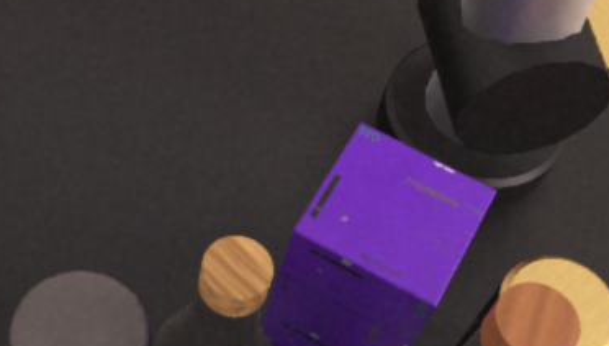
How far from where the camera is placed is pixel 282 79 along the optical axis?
0.823 m

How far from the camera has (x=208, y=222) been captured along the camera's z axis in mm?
747

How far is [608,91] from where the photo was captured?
2.329 feet

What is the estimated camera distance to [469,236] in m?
0.534

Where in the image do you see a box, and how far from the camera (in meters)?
(364,276), 0.520 meters
